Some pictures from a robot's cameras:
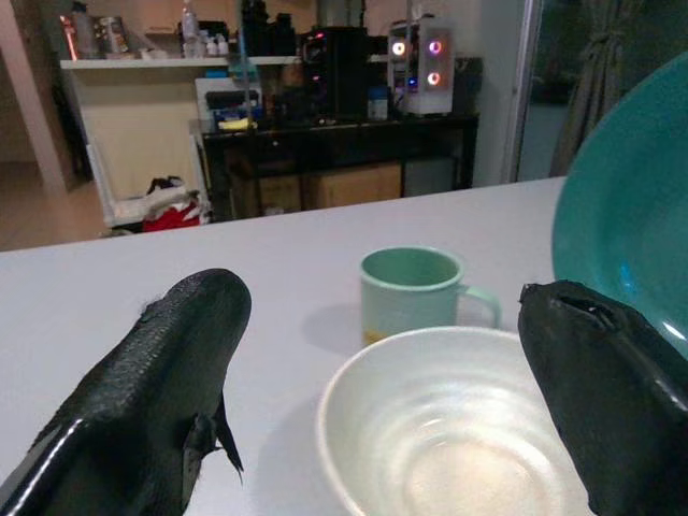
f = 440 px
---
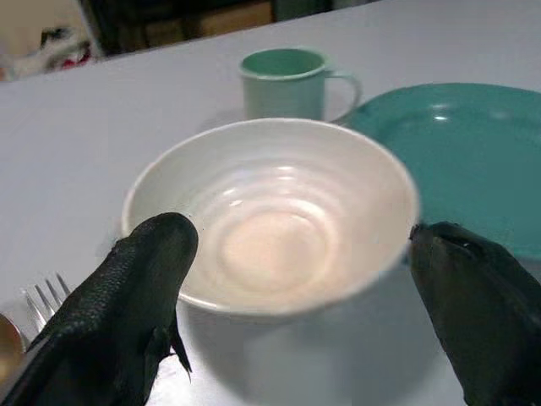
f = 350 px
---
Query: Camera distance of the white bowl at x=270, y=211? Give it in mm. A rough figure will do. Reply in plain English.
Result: That's 249 mm.
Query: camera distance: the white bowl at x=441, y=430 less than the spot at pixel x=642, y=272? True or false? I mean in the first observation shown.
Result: false
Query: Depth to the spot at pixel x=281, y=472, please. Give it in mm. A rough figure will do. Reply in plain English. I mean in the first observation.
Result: Its depth is about 267 mm.
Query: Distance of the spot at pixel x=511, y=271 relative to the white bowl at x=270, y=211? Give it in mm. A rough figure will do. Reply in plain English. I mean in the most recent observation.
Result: Somewhere around 187 mm.
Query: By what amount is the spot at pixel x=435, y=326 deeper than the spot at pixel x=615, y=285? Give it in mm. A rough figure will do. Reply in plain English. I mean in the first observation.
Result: Something like 99 mm.
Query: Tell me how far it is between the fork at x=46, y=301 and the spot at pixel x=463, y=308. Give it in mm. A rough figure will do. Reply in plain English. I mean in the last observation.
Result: About 244 mm apart.
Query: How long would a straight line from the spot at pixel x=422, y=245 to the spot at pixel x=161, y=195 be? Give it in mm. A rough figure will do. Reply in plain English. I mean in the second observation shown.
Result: It comes to 167 mm.
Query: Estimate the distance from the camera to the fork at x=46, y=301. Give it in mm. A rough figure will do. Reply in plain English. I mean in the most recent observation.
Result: Close to 224 mm.
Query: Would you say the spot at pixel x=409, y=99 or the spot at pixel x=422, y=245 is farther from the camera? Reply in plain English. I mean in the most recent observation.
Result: Looks like the spot at pixel x=409, y=99.
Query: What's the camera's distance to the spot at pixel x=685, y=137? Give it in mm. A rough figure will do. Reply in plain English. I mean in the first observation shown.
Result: It's 236 mm away.
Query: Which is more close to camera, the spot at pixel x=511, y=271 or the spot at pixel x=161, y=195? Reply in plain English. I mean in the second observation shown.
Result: The spot at pixel x=511, y=271 is nearer the lens.
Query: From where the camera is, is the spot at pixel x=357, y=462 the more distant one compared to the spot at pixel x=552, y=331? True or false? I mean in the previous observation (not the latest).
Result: true
